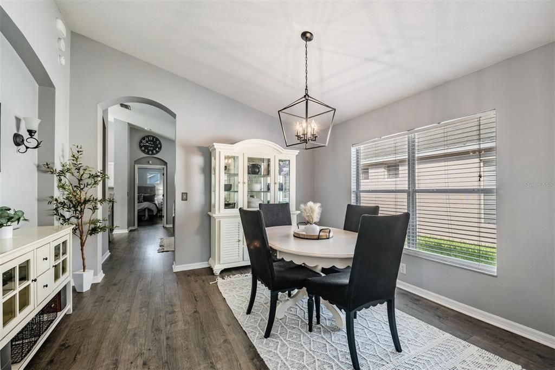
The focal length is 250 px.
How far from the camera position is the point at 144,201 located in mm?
9219

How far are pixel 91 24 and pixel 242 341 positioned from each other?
385cm

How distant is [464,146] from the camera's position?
2.48 m

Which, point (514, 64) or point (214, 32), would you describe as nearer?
point (514, 64)

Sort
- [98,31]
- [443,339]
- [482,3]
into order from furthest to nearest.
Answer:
1. [98,31]
2. [443,339]
3. [482,3]

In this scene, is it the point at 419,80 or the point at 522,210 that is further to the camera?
the point at 419,80

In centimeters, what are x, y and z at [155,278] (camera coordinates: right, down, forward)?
(-169, 129, 342)

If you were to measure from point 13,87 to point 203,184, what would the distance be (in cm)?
222

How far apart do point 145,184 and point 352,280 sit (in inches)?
367

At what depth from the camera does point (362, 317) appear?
2336 millimetres

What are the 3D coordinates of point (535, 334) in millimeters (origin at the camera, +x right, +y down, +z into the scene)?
(2055, 1191, 1967)

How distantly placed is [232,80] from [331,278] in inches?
113

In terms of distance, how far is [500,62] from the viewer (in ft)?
7.14

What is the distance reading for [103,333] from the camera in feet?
6.91

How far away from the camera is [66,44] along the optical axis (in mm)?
3064

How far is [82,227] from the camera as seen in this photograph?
3021 mm

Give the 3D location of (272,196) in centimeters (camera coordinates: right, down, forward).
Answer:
(-7, 18, 397)

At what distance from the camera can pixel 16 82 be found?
2.22m

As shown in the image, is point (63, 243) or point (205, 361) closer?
point (205, 361)

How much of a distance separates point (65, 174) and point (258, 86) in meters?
2.59

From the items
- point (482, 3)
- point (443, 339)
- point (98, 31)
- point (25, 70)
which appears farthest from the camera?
point (98, 31)

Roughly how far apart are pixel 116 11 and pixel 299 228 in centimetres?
306

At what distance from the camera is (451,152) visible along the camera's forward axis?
2584mm
